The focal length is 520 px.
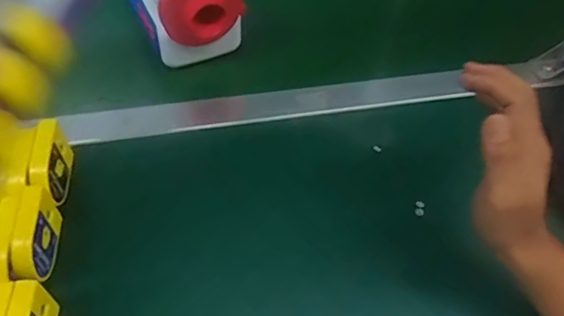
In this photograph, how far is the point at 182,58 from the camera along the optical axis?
23.17 inches

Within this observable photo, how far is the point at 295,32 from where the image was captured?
1.113 m

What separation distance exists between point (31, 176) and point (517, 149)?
38.7cm

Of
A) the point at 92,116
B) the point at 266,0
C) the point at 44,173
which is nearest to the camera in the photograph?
the point at 44,173

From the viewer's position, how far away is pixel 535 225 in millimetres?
384

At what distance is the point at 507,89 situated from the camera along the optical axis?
1.249 ft

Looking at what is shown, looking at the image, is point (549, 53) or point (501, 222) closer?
point (501, 222)

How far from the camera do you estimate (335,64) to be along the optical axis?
116.6cm

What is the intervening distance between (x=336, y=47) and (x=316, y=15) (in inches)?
3.53

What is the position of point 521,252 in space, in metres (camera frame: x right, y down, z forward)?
(0.178, 0.070, 0.391)

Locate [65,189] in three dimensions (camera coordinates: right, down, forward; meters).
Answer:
(-0.201, 0.029, 0.480)

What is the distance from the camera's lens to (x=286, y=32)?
111.3 centimetres

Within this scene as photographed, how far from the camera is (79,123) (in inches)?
21.63

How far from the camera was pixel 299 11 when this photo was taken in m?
1.071

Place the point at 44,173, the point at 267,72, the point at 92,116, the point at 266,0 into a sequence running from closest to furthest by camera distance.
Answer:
the point at 44,173
the point at 92,116
the point at 266,0
the point at 267,72

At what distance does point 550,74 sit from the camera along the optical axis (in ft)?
2.001

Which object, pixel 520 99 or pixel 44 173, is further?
pixel 44 173

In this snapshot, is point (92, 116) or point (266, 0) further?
point (266, 0)

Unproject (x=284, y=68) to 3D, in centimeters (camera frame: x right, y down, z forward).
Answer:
(0.6, -20.1, 116.7)

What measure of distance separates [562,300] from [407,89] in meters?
0.283

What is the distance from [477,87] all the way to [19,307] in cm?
37.5

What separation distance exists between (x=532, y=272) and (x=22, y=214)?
40.0cm

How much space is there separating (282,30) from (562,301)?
2.742 feet
